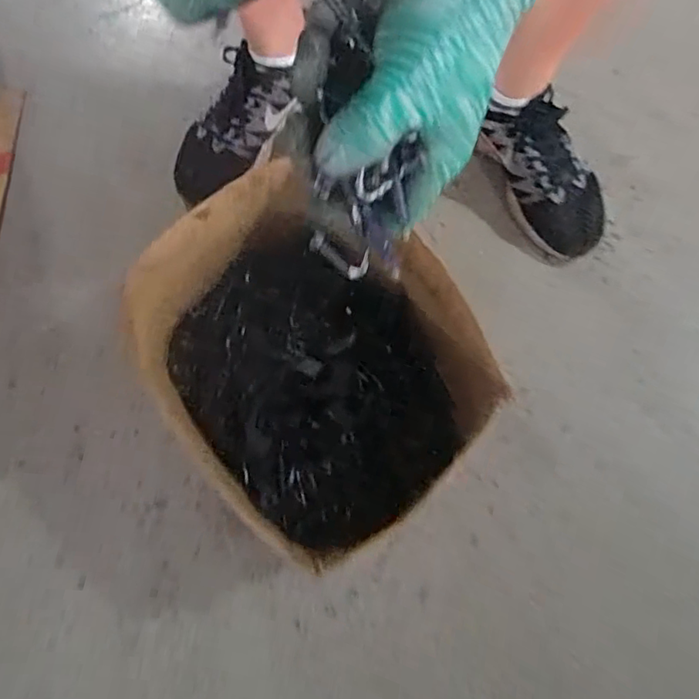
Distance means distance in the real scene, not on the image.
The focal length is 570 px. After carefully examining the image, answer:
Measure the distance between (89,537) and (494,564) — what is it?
467mm

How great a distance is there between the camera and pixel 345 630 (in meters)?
0.63

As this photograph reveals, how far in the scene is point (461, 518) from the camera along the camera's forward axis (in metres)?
0.66

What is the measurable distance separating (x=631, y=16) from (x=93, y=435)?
2.992ft

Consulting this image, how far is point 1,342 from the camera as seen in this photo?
72.9 cm

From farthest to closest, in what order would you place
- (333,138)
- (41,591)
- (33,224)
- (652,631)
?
(33,224), (41,591), (652,631), (333,138)

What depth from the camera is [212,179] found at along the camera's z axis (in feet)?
2.49

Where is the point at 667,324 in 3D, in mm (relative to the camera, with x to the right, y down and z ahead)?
(407, -32, 729)

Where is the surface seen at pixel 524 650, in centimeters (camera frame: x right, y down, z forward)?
(18.4, 31.6, 60.0)

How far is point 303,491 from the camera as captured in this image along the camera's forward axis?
59.9 cm

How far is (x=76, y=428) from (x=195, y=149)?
39.4 cm

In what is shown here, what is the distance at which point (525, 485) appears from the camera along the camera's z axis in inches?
25.92

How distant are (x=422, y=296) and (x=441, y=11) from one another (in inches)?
14.11

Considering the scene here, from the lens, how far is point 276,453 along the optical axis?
0.61 metres

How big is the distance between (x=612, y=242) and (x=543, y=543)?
0.38m

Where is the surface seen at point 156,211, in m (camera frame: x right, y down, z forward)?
(-0.258, -0.185, 0.760)

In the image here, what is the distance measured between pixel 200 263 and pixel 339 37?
399 mm

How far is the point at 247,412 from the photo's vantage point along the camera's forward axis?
0.63 m

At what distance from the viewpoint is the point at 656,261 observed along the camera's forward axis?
2.503 ft

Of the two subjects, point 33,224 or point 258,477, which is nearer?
point 258,477

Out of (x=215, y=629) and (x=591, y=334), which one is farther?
(x=591, y=334)

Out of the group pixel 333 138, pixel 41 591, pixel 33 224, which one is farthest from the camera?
pixel 33 224
